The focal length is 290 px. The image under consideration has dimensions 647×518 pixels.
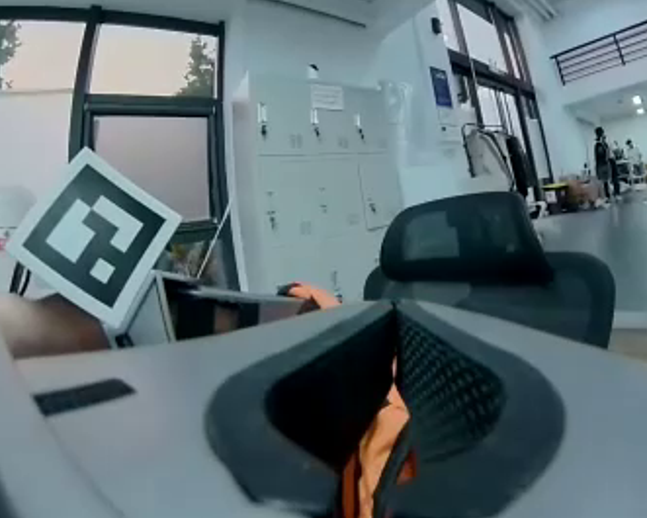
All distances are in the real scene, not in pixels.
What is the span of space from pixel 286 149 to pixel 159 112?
3.419 ft

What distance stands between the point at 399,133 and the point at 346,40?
3.054 feet

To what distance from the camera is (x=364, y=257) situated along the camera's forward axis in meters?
1.700

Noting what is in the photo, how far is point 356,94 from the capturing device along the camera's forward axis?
5.173 ft

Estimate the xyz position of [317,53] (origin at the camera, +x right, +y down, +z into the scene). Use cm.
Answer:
(-11.5, -151.2, 190.1)

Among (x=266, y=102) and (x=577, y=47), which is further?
(x=577, y=47)

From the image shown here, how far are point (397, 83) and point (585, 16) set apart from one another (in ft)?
17.049

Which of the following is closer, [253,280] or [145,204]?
[145,204]

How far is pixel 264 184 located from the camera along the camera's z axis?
1404mm

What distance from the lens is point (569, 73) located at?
3640 mm

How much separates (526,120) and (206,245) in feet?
16.450

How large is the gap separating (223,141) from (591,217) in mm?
4640

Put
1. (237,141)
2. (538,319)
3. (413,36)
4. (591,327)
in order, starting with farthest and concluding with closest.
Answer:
(413,36), (237,141), (538,319), (591,327)

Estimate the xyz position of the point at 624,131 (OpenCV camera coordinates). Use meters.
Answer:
(6.136, -2.178, 3.709)

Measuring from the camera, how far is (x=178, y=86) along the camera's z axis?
1.789 meters

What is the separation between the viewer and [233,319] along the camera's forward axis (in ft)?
0.653

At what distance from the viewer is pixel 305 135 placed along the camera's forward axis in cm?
146.4

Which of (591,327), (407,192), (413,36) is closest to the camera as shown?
(591,327)

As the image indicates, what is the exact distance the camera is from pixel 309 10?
1814 millimetres

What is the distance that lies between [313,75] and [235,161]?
2.209 feet

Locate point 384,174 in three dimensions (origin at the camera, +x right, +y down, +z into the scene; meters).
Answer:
(0.356, -0.497, 1.716)

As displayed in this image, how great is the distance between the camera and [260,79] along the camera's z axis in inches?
51.87

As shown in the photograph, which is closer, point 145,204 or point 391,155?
point 145,204
